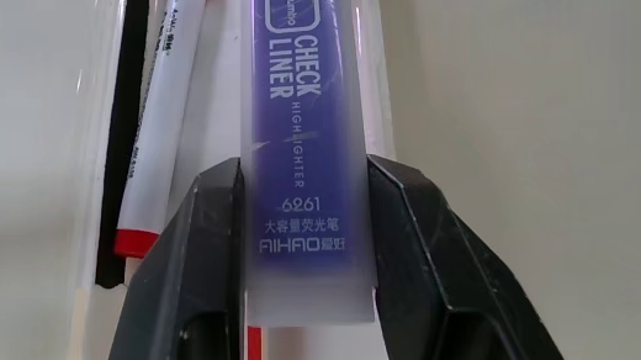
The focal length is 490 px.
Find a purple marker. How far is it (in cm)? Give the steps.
Location: (298, 99)
Edges: (242, 105), (360, 100)
Span in the image = √((360 - 242)² + (105 - 100)²) = 118 px
Real span ≈ 2.2 cm
Distance = focal length · real span / span in the image = 490 · 2.2 / 118 = 9.1 cm
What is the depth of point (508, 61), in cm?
13.8
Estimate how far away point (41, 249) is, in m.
0.142
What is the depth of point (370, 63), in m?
0.151
